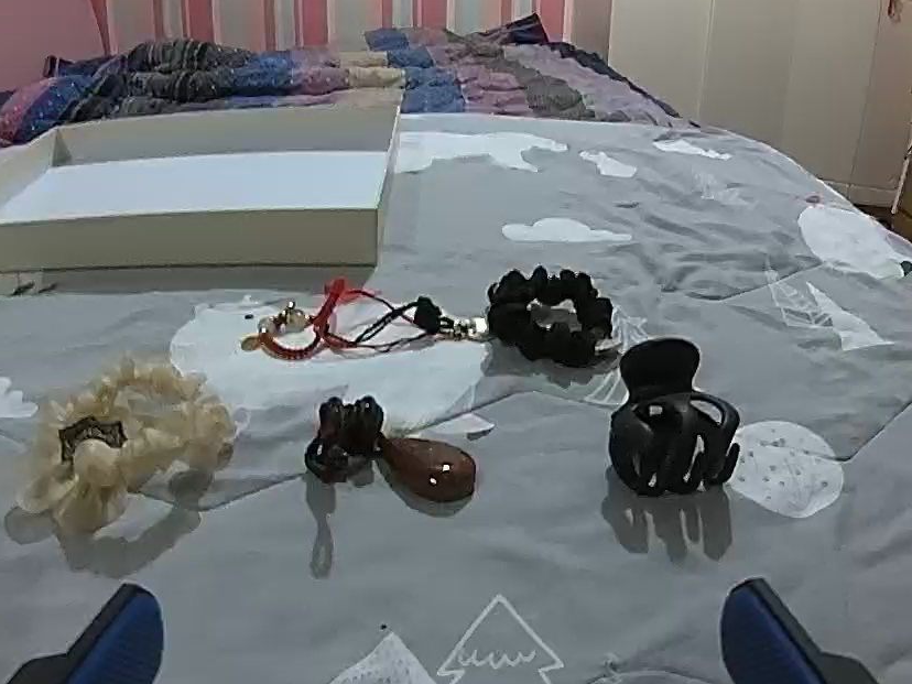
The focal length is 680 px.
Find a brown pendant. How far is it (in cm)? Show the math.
Location: (438, 470)
Edges: (386, 464), (476, 477)
Span in pixels = √((476 − 386)² + (477 − 464)²) = 91 px
Physical span ≈ 3.3 cm
Distance from the camera = focal length × physical span / span in pixels = 680 × 3.3 / 91 = 24.7 cm
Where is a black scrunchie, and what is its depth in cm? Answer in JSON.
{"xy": [561, 342], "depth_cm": 29.6}
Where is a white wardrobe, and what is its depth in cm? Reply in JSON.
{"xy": [794, 43], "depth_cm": 223.9}
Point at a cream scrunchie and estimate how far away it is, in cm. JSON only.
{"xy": [139, 401], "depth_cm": 24.5}
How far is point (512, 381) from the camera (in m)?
0.290
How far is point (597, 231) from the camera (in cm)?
42.8
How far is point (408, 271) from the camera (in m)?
0.370
